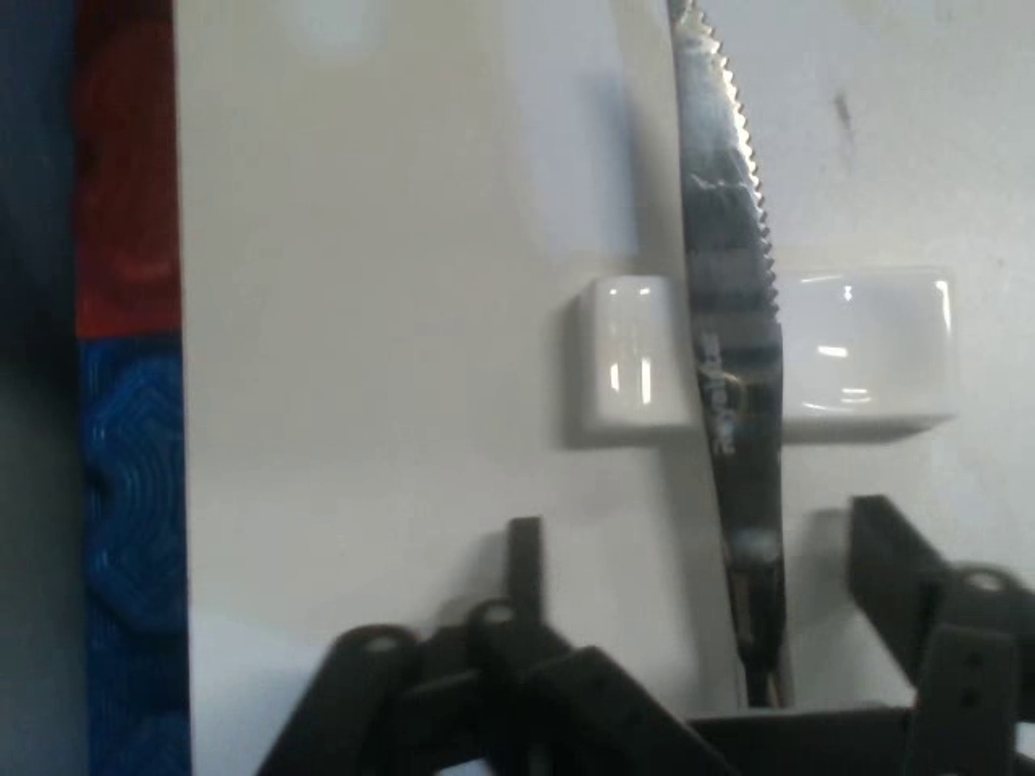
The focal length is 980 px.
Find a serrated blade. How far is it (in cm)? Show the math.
Location: (735, 330)
Edges: (695, 356), (782, 345)
Apparent size = √((782 − 695)² + (356 − 345)²) = 88 px
True size ≈ 1.7 cm
Distance from the camera = focal length × true size ÷ apparent size = 980 × 1.7 ÷ 88 = 18.9 cm
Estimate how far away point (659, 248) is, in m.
0.22
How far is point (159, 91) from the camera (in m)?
0.45
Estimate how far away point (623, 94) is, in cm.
22.2
